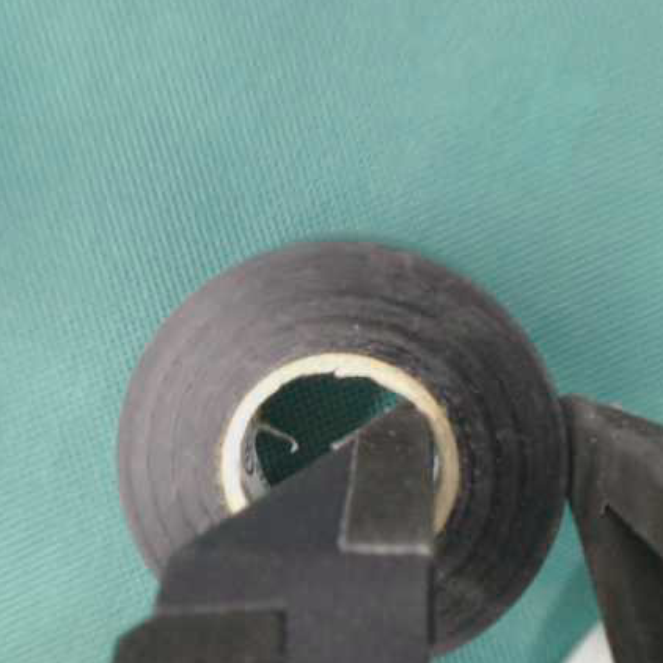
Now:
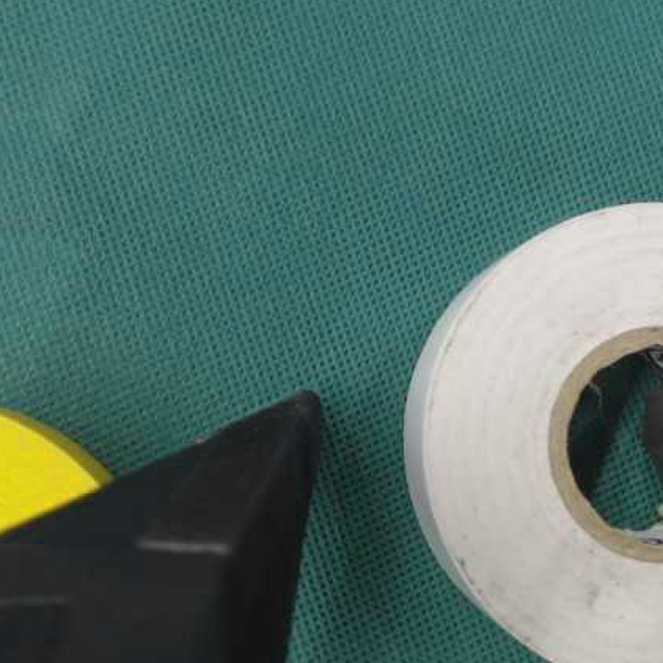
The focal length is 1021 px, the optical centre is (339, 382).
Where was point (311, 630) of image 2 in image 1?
out of view
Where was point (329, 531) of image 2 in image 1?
out of view
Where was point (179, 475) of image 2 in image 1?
on the gripper
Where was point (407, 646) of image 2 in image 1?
out of view
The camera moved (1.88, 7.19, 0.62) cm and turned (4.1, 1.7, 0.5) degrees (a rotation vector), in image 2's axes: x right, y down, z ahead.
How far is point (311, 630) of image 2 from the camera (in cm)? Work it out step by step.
Match in image 1: out of view, so can't triangulate
Depth by eye ≈ 17.3 cm
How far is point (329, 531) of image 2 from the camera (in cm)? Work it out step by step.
Match in image 1: out of view, so can't triangulate
Depth by eye ≈ 17.4 cm
